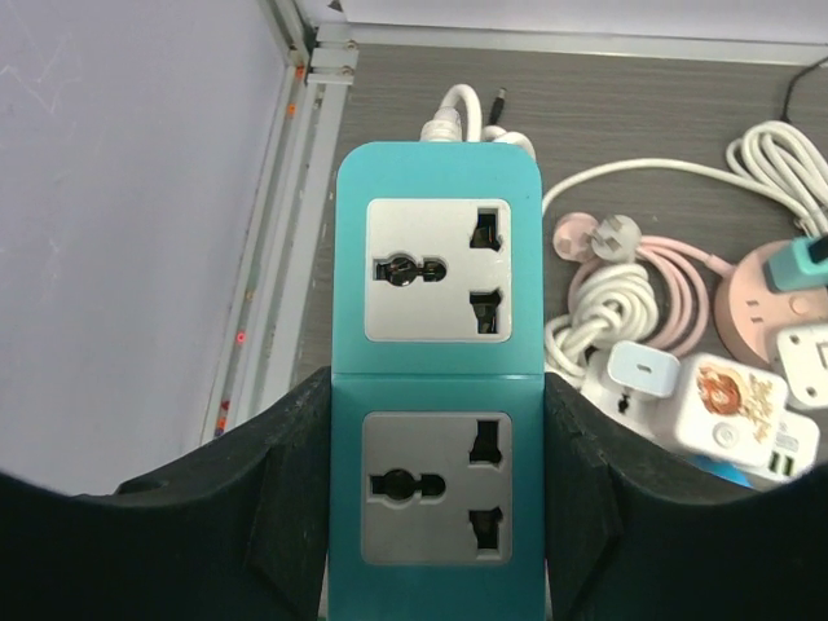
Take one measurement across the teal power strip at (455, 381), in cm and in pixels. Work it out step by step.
Physical size ≈ 4.7 cm
Edge pixels: (333, 381), (542, 381)
Size in the image = 542 − 333 = 209 px
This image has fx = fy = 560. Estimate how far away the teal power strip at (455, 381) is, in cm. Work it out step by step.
Depth = focal length × physical size / size in the image = 560 × 4.7 / 209 = 12.6 cm
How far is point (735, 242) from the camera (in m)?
0.441
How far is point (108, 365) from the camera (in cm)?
35.3
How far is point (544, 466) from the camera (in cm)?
12.4
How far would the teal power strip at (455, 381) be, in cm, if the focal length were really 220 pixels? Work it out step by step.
Depth = focal length × physical size / size in the image = 220 × 4.7 / 209 = 4.9 cm
